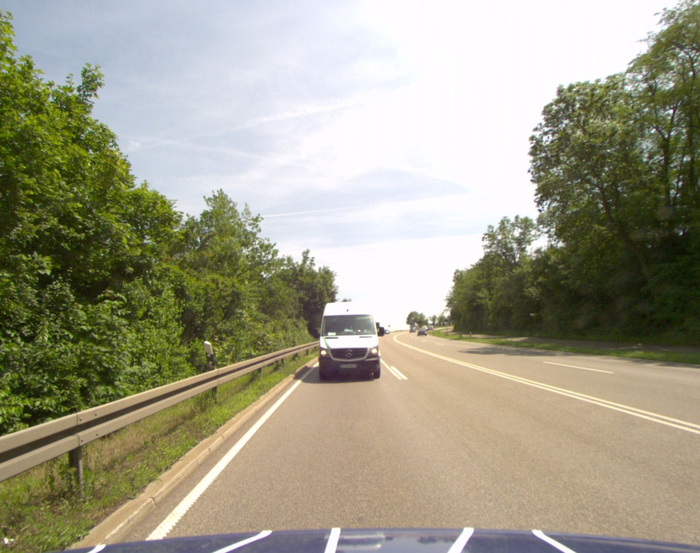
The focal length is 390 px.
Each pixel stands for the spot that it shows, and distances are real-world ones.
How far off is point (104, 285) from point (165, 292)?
6.60ft

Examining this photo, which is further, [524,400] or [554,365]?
[554,365]

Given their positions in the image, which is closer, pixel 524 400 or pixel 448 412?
pixel 448 412

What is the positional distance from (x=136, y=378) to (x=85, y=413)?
1.22 meters

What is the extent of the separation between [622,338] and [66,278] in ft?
109

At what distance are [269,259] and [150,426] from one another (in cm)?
1940

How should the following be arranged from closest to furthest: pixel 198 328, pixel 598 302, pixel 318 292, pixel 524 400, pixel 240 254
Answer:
1. pixel 524 400
2. pixel 198 328
3. pixel 240 254
4. pixel 598 302
5. pixel 318 292

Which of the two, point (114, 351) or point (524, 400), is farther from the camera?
point (524, 400)

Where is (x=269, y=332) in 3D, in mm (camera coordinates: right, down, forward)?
(-4169, 2933, 19690)

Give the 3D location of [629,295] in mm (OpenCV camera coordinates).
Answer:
(20714, 1553, 30151)

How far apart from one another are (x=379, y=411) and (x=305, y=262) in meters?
36.4

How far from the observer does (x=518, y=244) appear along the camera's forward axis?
53767mm

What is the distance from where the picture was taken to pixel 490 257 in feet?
183

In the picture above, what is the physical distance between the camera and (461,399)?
351 inches

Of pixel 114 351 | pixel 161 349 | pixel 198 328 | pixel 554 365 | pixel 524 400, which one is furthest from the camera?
pixel 554 365

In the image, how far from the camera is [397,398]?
9.20 metres

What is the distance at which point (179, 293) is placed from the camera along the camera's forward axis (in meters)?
12.5

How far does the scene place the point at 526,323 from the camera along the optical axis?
48.3 m

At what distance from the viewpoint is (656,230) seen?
2808 cm

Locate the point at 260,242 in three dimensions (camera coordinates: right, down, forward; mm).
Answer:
(-5159, -1816, 22582)

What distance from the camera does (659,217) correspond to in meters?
29.6

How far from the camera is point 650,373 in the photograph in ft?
41.6

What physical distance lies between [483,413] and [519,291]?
49.1m
